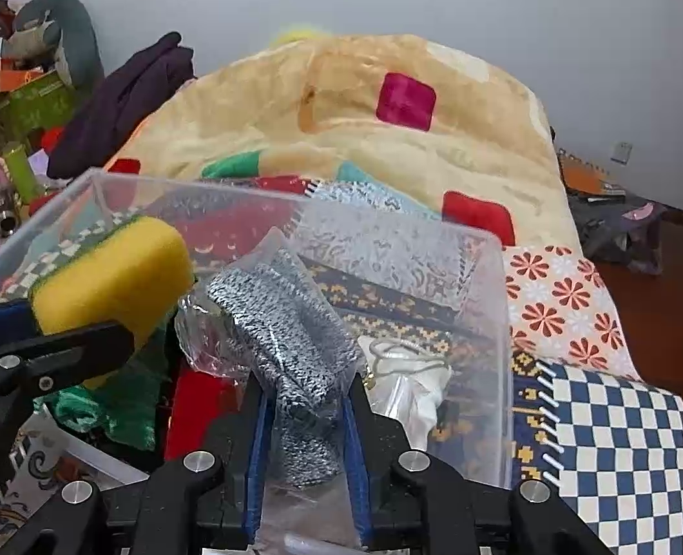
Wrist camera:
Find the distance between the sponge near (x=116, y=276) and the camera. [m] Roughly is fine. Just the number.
0.12
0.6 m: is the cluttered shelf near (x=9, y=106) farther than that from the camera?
Yes
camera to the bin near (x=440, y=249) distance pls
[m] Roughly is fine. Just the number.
0.20
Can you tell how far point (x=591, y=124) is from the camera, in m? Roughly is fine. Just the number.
1.24
